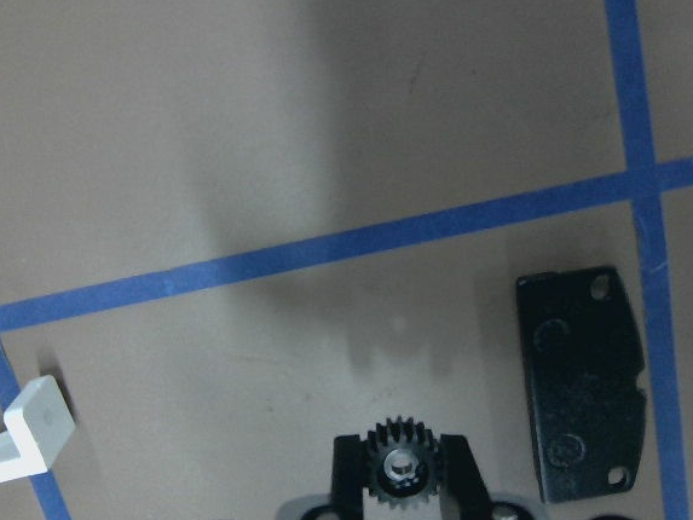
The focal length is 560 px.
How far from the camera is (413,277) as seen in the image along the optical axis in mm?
201

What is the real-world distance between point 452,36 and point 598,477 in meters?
0.166

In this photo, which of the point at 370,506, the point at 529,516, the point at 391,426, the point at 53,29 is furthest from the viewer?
the point at 370,506

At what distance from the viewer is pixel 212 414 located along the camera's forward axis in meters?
0.213

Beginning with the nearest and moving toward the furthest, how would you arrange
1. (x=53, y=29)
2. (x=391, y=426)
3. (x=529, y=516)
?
(x=529, y=516), (x=391, y=426), (x=53, y=29)

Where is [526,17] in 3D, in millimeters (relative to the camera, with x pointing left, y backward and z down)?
(-58, -182, -79)

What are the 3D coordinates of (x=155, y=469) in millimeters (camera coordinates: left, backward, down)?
(75, -219, 82)

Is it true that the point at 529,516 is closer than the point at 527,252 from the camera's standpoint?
Yes

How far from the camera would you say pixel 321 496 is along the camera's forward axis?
11.8 centimetres

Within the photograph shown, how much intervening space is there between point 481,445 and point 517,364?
0.036 meters

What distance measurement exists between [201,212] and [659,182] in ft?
0.523

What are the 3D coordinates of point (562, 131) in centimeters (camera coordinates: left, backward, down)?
(-7.3, -18.9, -4.4)

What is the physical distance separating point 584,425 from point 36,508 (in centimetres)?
21.4

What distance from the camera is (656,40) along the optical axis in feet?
0.600

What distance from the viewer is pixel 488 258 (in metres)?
0.199

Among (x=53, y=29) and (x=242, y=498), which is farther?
(x=242, y=498)

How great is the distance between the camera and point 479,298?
7.96 inches

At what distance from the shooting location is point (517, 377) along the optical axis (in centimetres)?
20.9

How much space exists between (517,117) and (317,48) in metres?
0.070

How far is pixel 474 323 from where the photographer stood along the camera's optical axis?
20.4cm

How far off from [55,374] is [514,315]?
0.171 metres

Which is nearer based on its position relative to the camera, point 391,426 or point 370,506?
point 391,426

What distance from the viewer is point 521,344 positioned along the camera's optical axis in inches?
7.82
